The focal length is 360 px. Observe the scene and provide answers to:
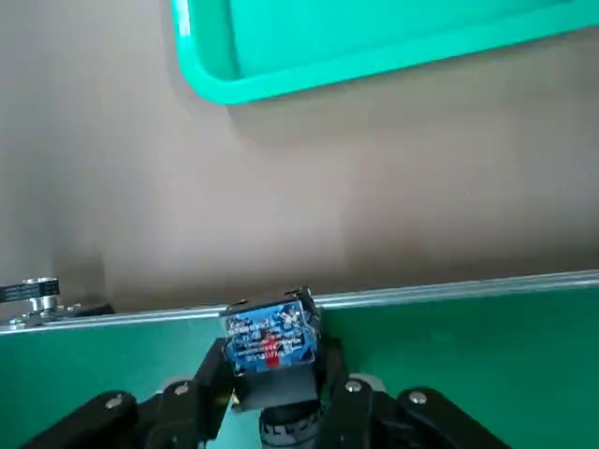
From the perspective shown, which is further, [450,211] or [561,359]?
[450,211]

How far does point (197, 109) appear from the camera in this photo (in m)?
0.256

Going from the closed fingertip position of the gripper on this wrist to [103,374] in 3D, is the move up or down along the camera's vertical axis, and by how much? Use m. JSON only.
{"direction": "down", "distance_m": 0.025}

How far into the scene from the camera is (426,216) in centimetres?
22.1

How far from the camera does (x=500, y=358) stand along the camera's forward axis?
148 mm

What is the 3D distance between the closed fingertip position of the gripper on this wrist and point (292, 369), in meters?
0.021

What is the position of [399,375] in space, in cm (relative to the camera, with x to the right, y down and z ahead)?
(4.3, 6.5, 15.8)

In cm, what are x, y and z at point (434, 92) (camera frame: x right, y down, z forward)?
(8.1, -8.2, 21.9)

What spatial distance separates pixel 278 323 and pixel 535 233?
163mm

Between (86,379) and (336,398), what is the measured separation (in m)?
0.159

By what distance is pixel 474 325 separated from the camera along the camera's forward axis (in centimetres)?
15.0

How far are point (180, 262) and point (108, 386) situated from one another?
92 millimetres

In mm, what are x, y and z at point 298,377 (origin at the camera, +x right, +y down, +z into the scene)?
(-1, 57, 135)

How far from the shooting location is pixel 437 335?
15.4 centimetres

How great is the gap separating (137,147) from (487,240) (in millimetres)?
248

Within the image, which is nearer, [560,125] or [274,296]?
[274,296]

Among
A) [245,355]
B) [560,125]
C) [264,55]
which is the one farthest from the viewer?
[264,55]

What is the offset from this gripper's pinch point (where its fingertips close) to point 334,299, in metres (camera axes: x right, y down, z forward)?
(0.024, -0.020, 0.013)

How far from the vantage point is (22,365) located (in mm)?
204

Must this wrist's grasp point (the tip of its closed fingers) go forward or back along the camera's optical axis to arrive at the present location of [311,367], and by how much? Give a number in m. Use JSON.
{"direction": "back", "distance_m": 0.021}

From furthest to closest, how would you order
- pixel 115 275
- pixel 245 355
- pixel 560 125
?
pixel 115 275
pixel 560 125
pixel 245 355

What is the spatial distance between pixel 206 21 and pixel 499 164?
0.205 m

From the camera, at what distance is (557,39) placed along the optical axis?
0.204 metres

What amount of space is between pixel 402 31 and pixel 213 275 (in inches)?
7.90

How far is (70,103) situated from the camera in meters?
0.283

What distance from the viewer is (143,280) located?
267 mm

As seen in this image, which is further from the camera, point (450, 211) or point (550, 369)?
point (450, 211)
